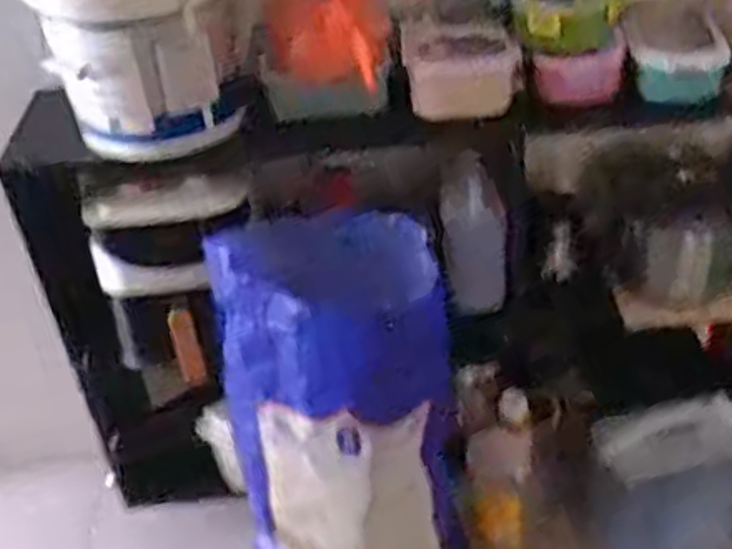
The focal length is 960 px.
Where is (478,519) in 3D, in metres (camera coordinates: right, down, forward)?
(0.189, 0.414, 1.595)

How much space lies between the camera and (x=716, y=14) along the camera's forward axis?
4.344 feet

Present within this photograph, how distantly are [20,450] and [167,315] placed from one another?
84.1 centimetres

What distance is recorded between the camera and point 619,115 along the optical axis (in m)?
1.355

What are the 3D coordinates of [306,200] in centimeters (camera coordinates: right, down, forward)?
(-8.8, -11.2, 148.0)

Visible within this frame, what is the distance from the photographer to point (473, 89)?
53.96 inches

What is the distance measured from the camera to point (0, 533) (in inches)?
72.88

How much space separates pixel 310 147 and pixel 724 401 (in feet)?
2.512

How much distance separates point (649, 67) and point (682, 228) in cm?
26.3

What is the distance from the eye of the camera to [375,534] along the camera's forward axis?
1.453 metres

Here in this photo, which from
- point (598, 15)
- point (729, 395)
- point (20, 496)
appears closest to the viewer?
point (598, 15)

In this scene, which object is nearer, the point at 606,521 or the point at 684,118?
the point at 684,118

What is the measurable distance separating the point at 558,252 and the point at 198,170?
56.9cm

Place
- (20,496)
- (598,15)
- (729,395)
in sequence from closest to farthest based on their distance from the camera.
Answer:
(598,15), (729,395), (20,496)

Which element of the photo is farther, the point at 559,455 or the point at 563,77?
the point at 559,455

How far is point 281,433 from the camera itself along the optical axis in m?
1.364

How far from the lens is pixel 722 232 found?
1.374 m

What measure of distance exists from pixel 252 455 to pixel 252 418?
0.294ft

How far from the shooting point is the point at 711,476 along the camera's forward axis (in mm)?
1483

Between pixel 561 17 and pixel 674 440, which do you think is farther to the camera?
pixel 674 440

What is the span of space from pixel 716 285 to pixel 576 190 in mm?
261

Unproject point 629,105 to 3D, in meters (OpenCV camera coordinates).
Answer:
(0.375, -0.241, 1.338)

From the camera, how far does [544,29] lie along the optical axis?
4.325 ft
